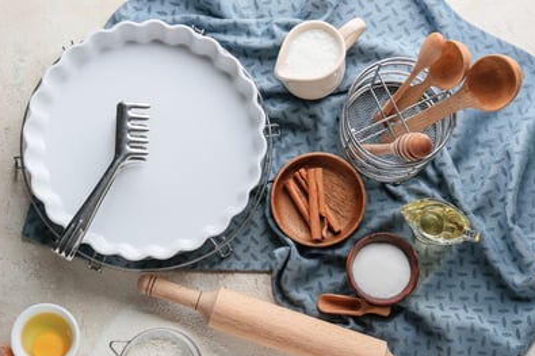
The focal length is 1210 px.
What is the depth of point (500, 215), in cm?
141.6
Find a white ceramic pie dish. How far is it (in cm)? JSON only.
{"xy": [178, 148], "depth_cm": 138.9}
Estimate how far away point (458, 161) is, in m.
1.438
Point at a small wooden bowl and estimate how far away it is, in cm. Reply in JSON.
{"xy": [335, 196], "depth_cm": 142.4}
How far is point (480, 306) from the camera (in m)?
1.409
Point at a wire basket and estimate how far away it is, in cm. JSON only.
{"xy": [385, 127], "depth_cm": 140.9}
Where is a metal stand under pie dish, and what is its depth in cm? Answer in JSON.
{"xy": [180, 256], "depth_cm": 141.1}
